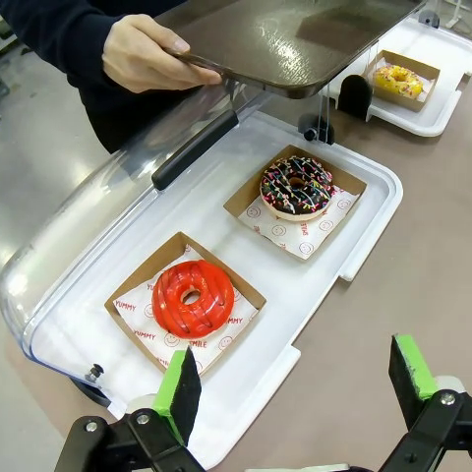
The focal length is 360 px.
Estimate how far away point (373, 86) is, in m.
0.580
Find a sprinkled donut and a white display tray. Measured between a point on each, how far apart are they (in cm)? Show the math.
Sprinkled donut: at (297, 187), depth: about 44.9 cm
White display tray: at (439, 48), depth: about 70.9 cm
Offset across the image: about 52.7 cm
Depth offset = 70.9 - 44.9 = 26.0 cm
Straight-line distance = sqrt(offset across the image^2 + depth offset^2) = sqrt(52.7^2 + 26.0^2) = 58.8 cm
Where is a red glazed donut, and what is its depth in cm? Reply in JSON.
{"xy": [194, 320], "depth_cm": 35.8}
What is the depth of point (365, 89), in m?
0.522
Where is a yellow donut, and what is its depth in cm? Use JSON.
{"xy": [395, 79], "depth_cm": 59.4}
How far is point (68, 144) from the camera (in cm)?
184.9
